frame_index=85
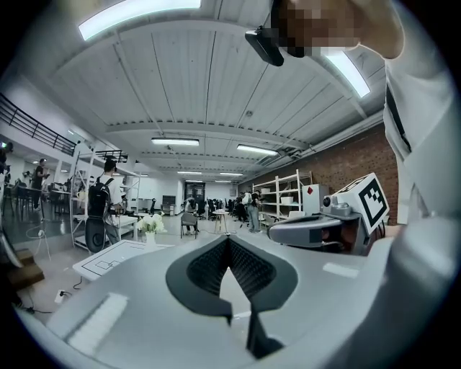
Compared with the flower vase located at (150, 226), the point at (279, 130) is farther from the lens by 197 centimeters.
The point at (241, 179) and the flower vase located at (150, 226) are 537 centimeters apart.
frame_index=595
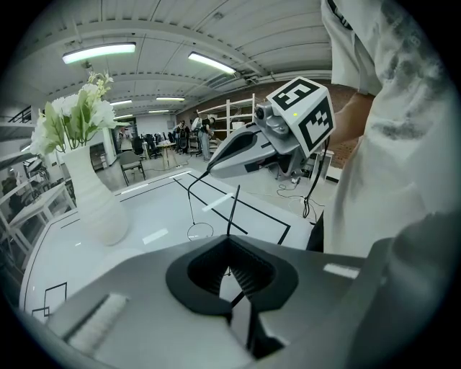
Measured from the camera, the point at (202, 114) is 444 centimeters away.
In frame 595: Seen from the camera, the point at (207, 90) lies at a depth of 363 centimeters.
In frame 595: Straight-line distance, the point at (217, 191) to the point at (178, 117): 668 centimeters.
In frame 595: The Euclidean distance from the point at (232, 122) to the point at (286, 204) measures 338 centimeters.
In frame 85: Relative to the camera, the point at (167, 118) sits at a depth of 202 centimeters.
